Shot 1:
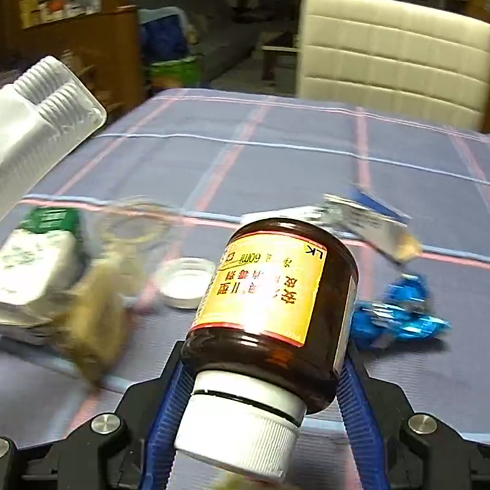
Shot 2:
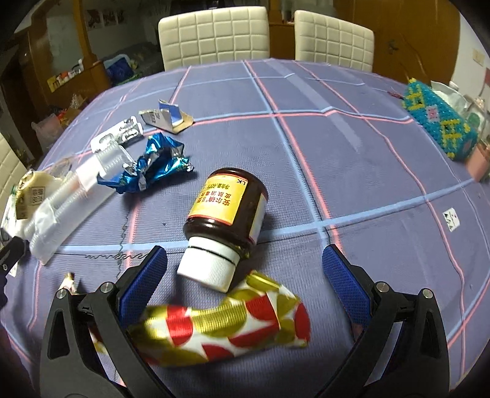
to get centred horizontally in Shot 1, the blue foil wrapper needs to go left.
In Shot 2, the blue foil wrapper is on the left.
